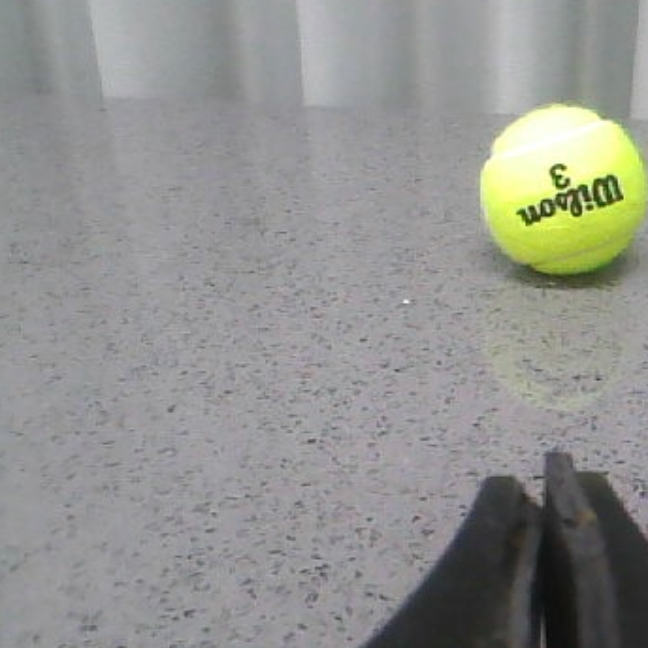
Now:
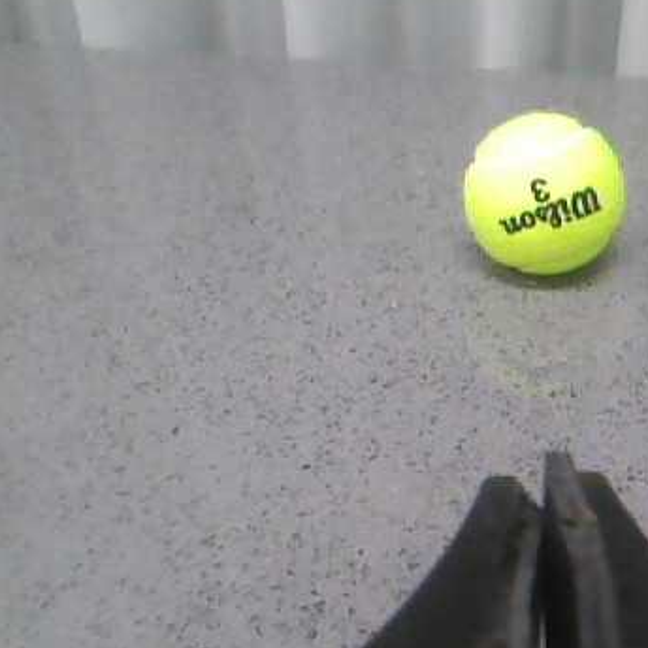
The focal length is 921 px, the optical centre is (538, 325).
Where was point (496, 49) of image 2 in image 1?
[509, 95]
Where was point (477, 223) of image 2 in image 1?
[494, 217]
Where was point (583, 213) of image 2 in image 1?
[604, 201]
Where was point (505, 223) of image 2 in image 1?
[524, 212]
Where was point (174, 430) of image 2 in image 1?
[170, 408]
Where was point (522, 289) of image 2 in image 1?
[541, 288]
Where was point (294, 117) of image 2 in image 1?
[308, 151]
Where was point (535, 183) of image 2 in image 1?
[555, 168]
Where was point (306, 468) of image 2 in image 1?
[311, 442]
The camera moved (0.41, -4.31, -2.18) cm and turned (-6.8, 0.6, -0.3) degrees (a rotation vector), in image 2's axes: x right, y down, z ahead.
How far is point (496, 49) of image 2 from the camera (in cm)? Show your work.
In image 1: (509, 95)
Lens distortion: small
Corrected for the turn = (509, 95) rotated by (6.8, -0.6, 0.3) degrees = (500, -26)
Disparity in y = -26 - 49 = -75 px
Pixels from centre = -26 - 325 = -351 px
Depth = (focal length * move down - pixels from centre * move ahead) / disparity = (921 * (-4.31) - (-351) * (-2.18)) / (-75) = (-3969.51 - 765.18) / (-75) = -4734.69 / (-75) = 63.1 cm
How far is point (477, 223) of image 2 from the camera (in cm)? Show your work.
In image 1: (494, 217)
Lens distortion: small
Corrected for the turn = (494, 217) rotated by (6.8, -0.6, 0.3) degrees = (484, 104)
Disparity in y = 104 - 223 = -119 px
Pixels from centre = 104 - 325 = -221 px
Depth = (focal length * move down - pixels from centre * move ahead) / disparity = (921 * (-4.31) - (-221) * (-2.18)) / (-119) = (-3969.51 - 481.78) / (-119) = -4451.29 / (-119) = 37.4 cm
